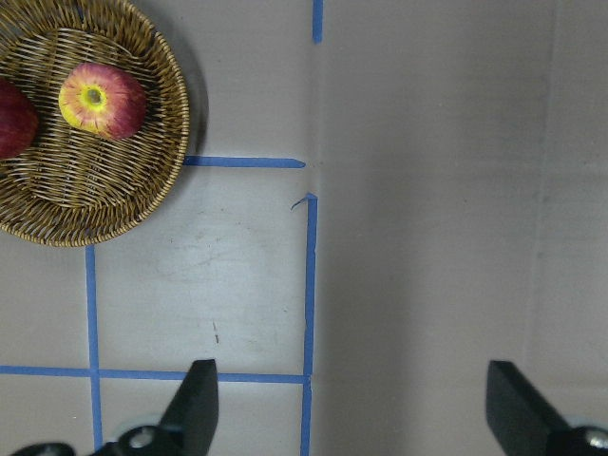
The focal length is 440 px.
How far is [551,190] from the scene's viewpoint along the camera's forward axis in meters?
0.454

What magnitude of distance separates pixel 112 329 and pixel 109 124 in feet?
0.741

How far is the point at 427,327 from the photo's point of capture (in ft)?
1.569

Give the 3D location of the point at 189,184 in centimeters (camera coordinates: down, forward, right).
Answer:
(-4.3, 45.7, -12.6)

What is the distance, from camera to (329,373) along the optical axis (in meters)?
0.487

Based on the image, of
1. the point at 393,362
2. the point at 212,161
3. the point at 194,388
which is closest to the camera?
the point at 194,388

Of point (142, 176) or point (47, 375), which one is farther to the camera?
point (47, 375)

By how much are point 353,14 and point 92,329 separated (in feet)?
1.395

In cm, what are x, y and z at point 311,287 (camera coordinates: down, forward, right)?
(6.4, 47.3, -0.1)

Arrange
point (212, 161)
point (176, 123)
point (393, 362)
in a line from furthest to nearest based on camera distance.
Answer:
point (393, 362), point (212, 161), point (176, 123)

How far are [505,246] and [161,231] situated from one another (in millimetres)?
360

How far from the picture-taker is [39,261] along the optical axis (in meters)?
0.471

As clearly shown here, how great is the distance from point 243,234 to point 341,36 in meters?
0.220

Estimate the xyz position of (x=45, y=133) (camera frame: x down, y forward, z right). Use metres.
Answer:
(-0.093, 0.442, -0.266)

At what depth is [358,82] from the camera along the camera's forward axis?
44.0 centimetres

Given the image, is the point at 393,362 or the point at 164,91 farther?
the point at 393,362

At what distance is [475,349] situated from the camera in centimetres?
48.1

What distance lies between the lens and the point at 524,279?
46.9 cm

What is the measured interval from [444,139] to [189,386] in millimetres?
389

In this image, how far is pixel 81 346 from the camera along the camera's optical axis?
0.485m

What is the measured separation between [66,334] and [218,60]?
33.5 cm

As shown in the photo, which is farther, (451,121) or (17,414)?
(17,414)

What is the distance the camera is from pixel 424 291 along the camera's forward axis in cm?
47.2
